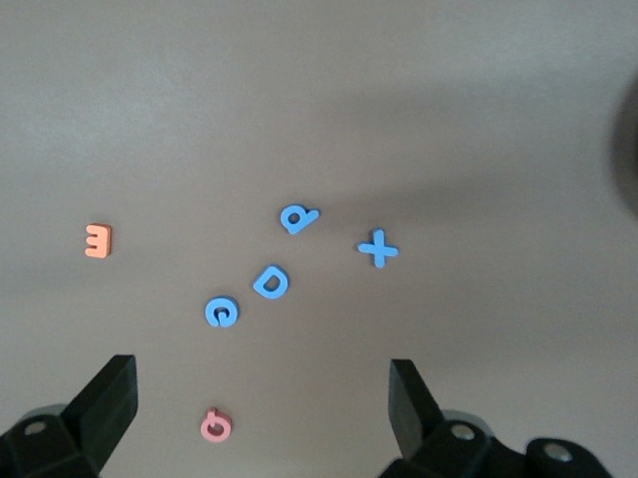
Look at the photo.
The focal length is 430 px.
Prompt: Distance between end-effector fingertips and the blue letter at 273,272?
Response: 10.2 inches

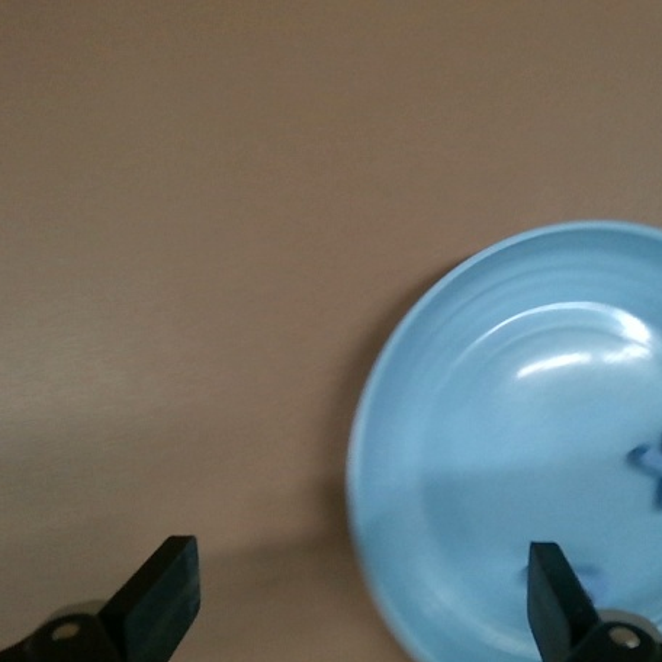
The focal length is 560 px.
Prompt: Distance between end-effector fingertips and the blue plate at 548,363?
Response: 4.7 inches

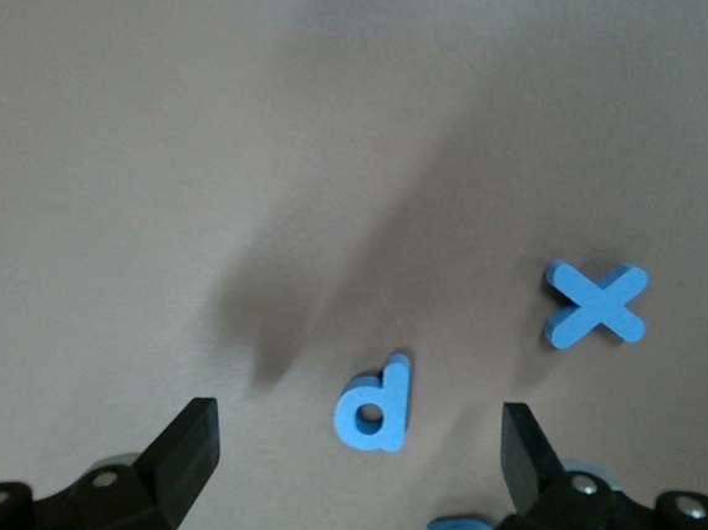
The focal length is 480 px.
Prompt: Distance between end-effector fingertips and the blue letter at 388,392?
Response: 0.6 inches

